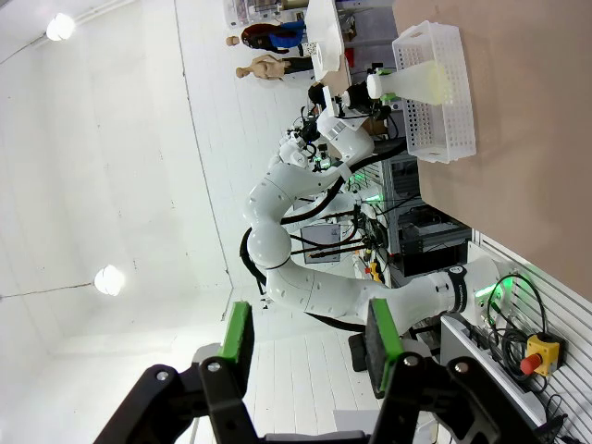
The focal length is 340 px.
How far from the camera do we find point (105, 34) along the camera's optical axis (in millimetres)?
3454

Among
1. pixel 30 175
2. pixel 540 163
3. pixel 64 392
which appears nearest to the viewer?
pixel 540 163

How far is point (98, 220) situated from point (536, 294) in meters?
5.087

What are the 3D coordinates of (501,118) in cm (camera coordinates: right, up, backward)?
(35.9, 19.1, -48.8)

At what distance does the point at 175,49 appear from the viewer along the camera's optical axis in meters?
3.691

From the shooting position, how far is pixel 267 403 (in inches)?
117.69

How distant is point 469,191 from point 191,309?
4734 mm

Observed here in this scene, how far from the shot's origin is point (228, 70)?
3.891 meters

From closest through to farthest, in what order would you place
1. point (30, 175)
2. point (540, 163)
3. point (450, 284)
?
point (540, 163) < point (450, 284) < point (30, 175)

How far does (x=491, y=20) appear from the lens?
1.383 feet

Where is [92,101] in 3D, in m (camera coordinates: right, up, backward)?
(-2.793, 1.728, -3.748)

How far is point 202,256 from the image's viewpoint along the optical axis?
477.8cm

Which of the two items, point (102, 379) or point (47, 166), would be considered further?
point (47, 166)

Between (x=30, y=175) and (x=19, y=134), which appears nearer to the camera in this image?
(x=19, y=134)

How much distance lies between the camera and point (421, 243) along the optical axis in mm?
1994

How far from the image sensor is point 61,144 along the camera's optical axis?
386.1cm

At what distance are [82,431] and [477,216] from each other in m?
3.857

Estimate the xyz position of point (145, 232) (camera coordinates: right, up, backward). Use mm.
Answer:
(-2186, -70, -4522)

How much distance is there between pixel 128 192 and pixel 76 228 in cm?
108.7

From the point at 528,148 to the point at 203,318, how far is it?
464.8 cm

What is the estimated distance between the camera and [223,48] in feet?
12.391

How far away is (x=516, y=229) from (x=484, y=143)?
0.583 feet

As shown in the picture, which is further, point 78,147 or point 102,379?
point 78,147
